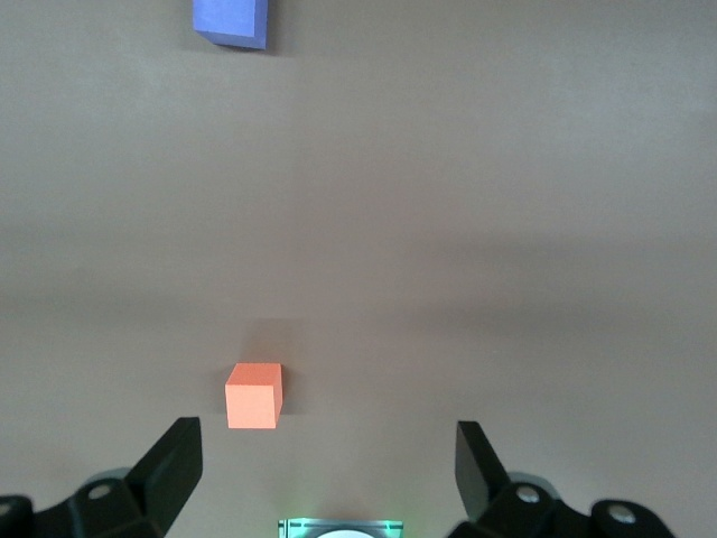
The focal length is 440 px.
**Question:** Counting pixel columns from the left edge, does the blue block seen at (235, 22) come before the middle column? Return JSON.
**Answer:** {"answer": "yes"}

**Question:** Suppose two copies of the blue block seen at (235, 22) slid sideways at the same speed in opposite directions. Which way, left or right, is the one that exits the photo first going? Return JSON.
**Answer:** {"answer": "left"}

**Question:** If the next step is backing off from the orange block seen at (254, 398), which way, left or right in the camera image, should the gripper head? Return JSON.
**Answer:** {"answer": "right"}

